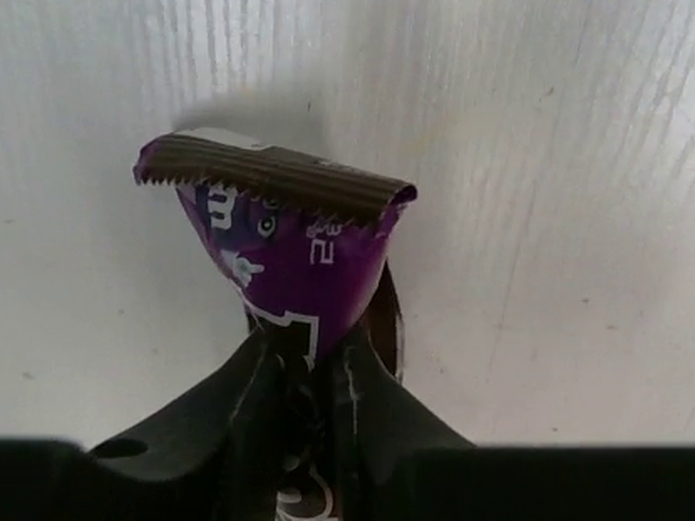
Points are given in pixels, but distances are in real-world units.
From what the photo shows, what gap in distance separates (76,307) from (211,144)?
0.225 ft

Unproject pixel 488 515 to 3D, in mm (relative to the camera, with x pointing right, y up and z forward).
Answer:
(7, -12, 32)

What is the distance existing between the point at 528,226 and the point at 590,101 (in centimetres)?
2.9

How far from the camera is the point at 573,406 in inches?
6.64

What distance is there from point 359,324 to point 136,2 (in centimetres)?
7.7

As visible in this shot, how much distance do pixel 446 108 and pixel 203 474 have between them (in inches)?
3.72

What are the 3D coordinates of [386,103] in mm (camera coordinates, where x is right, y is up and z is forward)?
(8, 32, 133)

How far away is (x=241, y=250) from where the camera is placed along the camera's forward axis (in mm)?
118

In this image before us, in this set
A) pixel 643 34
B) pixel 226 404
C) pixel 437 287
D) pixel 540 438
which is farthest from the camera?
pixel 540 438

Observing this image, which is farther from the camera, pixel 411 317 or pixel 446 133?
pixel 411 317

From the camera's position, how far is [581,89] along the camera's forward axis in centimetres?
12.9

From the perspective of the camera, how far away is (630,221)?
142 mm

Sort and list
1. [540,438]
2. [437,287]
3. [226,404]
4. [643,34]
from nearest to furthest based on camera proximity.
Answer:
1. [226,404]
2. [643,34]
3. [437,287]
4. [540,438]

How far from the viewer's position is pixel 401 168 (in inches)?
5.51

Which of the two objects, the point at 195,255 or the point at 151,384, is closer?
the point at 195,255

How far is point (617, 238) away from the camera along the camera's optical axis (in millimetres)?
144

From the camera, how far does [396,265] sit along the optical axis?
0.15 metres

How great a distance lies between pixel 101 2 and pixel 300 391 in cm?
8.5

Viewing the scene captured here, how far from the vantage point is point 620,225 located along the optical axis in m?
0.14

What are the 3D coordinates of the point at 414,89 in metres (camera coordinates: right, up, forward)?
(0.013, 0.034, 0.132)

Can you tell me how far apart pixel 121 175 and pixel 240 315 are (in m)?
0.04

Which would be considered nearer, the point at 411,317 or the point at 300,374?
the point at 300,374

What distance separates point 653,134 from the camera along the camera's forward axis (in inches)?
5.22
